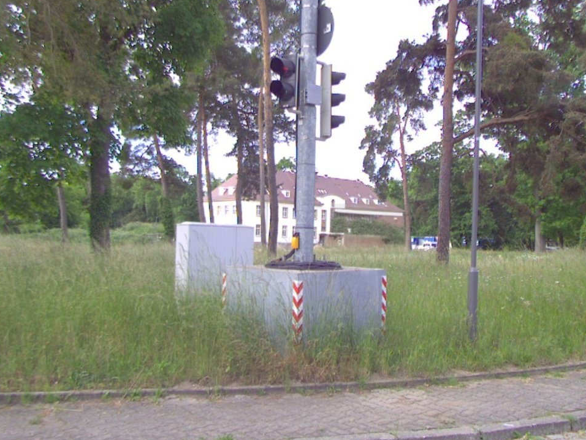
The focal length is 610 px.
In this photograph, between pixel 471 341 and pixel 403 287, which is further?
pixel 403 287

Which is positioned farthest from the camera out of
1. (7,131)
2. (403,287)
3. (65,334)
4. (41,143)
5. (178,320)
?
(41,143)

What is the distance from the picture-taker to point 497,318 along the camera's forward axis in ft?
25.3

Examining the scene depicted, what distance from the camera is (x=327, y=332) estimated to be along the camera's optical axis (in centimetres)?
621

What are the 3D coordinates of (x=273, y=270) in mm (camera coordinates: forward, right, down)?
(6597, -209, 531)

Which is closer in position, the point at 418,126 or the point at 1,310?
the point at 1,310

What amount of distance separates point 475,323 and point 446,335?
1.24 feet

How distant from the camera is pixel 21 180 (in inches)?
737

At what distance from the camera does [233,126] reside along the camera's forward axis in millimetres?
52855

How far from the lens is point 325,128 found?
7.36m

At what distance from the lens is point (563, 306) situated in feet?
28.0

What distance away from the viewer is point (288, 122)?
59.4 m

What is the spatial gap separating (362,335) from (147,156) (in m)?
56.7

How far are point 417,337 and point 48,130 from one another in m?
13.0

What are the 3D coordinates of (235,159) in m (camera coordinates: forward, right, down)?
(60.12, -5.66, -5.70)

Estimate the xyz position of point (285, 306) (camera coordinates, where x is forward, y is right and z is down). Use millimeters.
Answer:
(6111, -69, 841)

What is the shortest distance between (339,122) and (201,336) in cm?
316

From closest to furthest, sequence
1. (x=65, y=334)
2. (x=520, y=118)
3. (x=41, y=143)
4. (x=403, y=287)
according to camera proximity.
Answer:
(x=65, y=334) → (x=403, y=287) → (x=41, y=143) → (x=520, y=118)

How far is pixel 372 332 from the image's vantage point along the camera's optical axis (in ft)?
21.3

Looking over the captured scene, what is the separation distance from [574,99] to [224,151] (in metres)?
45.7

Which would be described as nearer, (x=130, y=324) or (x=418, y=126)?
(x=130, y=324)

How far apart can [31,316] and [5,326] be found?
0.84 feet

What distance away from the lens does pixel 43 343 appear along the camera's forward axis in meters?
5.95
